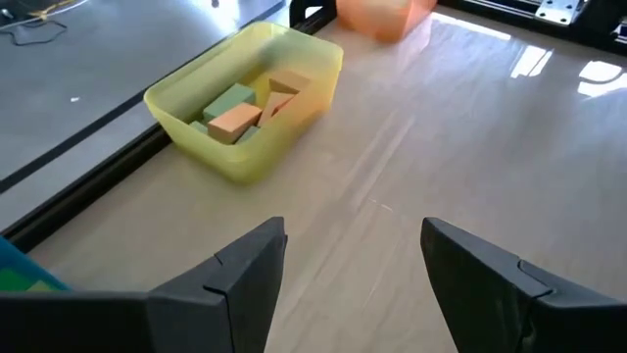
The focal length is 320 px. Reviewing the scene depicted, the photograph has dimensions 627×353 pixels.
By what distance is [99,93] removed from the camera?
1.71 m

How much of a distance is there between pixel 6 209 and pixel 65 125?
543mm

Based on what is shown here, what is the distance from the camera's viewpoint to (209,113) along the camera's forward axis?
35.7 cm

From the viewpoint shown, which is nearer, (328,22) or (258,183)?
(258,183)

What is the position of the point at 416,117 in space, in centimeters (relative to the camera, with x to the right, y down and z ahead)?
(12.2, -7.6, 38.6)

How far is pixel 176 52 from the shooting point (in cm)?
196.0

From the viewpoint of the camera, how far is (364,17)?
0.48 meters

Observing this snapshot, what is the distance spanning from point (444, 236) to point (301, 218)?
0.714 ft

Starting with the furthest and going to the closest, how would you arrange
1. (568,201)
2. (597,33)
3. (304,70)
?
(597,33), (304,70), (568,201)

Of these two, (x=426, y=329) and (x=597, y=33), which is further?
(x=597, y=33)

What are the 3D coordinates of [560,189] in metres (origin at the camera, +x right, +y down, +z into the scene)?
(0.251, 0.010, 0.322)

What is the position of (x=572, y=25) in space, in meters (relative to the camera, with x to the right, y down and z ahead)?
(0.394, -0.238, 0.483)

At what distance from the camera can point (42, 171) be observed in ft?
4.25

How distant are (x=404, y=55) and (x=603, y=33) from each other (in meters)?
0.30

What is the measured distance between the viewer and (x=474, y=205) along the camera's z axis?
310 mm

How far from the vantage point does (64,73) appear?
1815mm

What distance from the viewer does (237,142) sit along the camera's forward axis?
33.1cm

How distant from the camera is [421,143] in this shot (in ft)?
1.18

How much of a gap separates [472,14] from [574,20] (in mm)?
147

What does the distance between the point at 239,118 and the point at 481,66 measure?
351 mm

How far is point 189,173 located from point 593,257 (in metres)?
0.39

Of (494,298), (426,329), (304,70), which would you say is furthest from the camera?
(304,70)

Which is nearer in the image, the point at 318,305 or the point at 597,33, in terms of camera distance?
the point at 318,305
